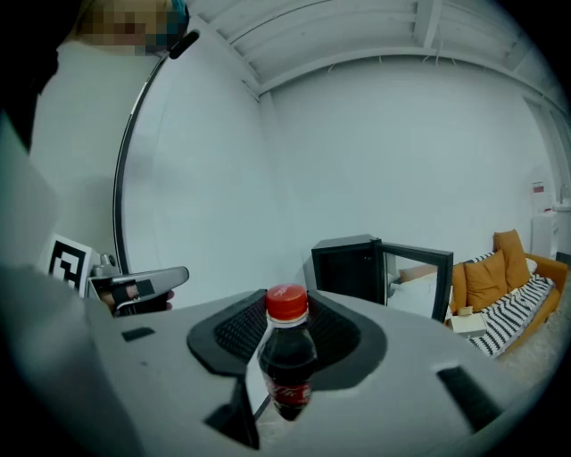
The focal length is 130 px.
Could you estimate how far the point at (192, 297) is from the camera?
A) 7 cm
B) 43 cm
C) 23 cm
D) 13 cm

B

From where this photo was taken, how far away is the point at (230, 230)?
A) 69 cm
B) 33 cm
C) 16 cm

A

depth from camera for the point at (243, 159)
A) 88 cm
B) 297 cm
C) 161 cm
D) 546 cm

A

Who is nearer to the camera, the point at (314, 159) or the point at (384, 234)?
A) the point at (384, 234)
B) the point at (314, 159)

A

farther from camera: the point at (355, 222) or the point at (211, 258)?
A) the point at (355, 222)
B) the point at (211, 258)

A

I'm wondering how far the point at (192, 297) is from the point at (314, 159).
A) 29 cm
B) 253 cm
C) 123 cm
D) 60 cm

C

